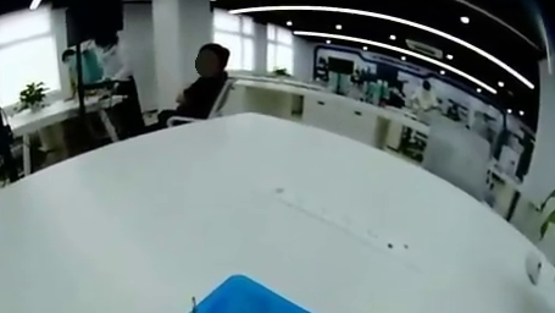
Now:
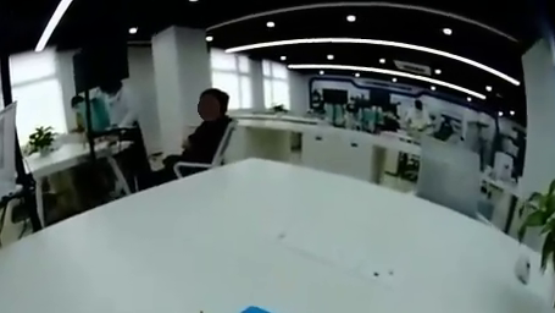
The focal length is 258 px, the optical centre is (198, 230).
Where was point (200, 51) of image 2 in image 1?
[203, 10]
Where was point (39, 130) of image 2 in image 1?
[30, 86]
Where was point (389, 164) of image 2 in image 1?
[392, 138]
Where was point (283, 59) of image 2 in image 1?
[289, 24]
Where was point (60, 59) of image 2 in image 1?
[55, 16]
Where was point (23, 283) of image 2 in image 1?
out of view
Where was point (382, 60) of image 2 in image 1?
[392, 37]
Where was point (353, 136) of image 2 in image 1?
[356, 105]
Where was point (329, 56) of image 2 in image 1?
[338, 26]
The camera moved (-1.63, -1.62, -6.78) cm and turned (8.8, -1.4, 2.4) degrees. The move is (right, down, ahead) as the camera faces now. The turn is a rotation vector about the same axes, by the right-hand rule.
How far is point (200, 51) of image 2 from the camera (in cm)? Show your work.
In image 1: (203, 10)
Lens distortion: too large to triangulate
Depth by eye ~ 330.5 cm
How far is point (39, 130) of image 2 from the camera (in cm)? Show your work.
In image 1: (30, 86)
Lens distortion: too large to triangulate
Depth by eye ~ 241.0 cm
